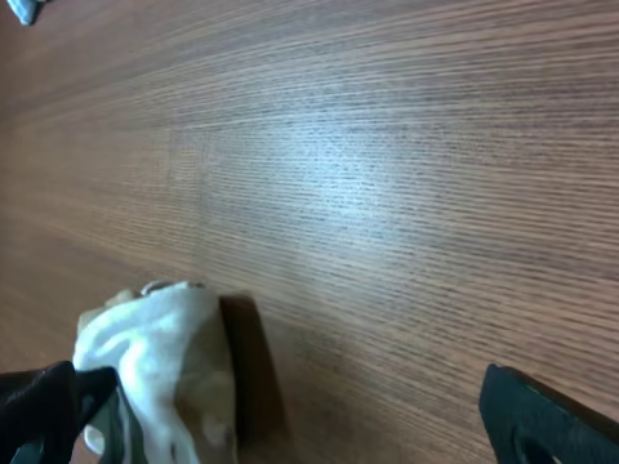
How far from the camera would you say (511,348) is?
0.157 metres

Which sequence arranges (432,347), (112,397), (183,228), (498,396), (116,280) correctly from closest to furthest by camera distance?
(498,396), (432,347), (112,397), (183,228), (116,280)

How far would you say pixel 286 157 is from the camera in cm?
22.2

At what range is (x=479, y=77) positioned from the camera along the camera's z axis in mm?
166

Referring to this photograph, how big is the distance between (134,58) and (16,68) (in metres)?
0.264

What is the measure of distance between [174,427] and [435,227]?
15.2 cm

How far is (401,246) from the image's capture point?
0.183 m

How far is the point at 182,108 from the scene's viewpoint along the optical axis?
10.93 inches

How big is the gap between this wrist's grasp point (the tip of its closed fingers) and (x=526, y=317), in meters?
0.102

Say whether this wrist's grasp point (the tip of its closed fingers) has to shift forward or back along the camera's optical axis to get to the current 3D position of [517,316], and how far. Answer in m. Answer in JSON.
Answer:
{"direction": "forward", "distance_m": 0.061}

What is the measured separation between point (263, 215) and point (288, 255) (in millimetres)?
28

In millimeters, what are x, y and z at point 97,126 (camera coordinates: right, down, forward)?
(-181, -90, 347)

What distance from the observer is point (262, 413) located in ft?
0.746

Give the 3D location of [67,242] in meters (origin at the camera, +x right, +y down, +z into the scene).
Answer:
(-0.223, 0.010, 0.373)

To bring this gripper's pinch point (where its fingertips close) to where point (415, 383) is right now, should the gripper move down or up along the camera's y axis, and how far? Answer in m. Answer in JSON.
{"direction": "down", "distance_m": 0.029}

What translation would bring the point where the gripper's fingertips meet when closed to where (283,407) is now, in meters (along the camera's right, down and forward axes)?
(-0.009, 0.058, 0.124)

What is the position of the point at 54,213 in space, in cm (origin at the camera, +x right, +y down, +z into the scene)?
(-24.7, -1.8, 39.2)

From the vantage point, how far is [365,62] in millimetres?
196

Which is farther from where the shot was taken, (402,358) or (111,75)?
(111,75)

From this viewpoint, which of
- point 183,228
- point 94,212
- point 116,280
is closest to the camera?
point 183,228

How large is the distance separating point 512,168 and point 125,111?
282 millimetres

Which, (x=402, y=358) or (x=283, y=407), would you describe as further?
(x=283, y=407)

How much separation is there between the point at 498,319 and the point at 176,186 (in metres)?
0.210

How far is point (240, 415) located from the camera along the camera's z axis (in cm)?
23.8

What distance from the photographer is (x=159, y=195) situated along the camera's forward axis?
29.0 cm

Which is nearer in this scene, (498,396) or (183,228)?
(498,396)

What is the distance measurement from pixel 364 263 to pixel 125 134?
0.229m
